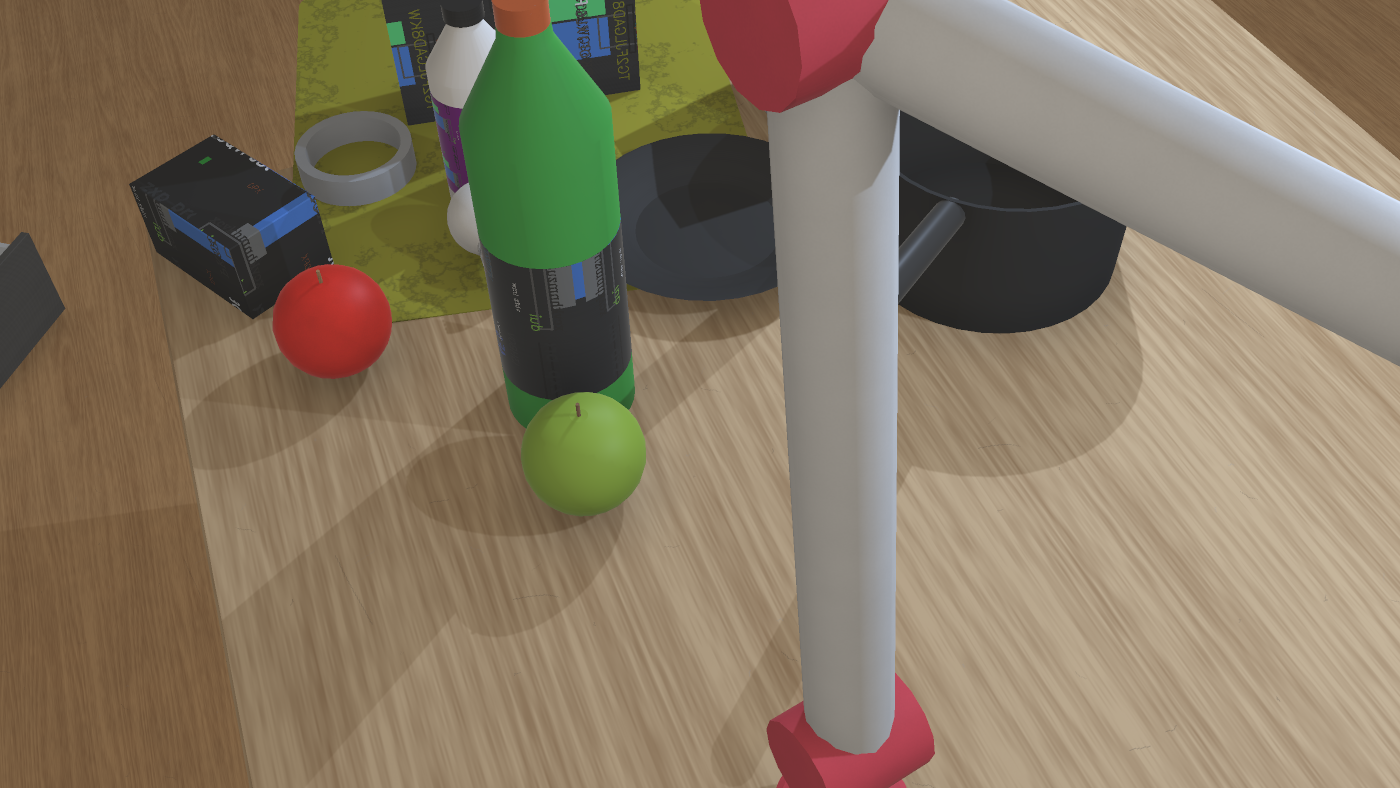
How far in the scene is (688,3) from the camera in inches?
51.88

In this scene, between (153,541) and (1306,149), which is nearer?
(1306,149)

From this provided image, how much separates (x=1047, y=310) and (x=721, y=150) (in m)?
0.299

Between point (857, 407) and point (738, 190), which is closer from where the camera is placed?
point (857, 407)

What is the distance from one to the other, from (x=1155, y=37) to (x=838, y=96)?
93.7 cm

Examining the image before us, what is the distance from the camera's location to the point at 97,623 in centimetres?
173.8

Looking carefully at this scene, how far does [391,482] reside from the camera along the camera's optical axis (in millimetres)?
937

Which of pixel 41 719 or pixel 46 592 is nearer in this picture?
pixel 41 719

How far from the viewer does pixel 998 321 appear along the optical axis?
1.008m

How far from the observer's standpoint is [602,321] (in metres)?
0.893

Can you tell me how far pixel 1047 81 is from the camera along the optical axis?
0.409m

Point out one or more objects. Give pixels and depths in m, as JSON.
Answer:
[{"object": "box", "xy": [231, 223], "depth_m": 1.013}, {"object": "plate", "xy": [698, 217], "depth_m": 1.104}]

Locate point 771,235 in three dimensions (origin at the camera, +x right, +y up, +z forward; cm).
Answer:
(5.5, 12.1, 108.7)

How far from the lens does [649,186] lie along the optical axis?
1.125 meters

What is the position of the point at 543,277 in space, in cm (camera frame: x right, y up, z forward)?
(-9.3, 6.9, 84.9)

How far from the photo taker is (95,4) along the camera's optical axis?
2694mm

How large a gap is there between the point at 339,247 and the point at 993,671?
23.22 inches

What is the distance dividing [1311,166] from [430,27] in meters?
0.854
